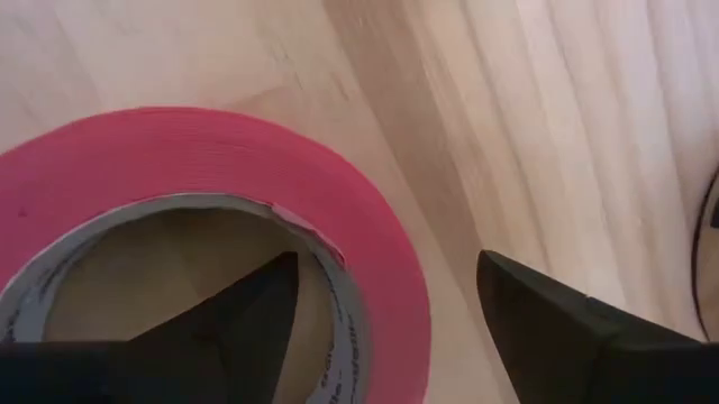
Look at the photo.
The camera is 11 centimetres above the table.
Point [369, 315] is 3 centimetres above the table.
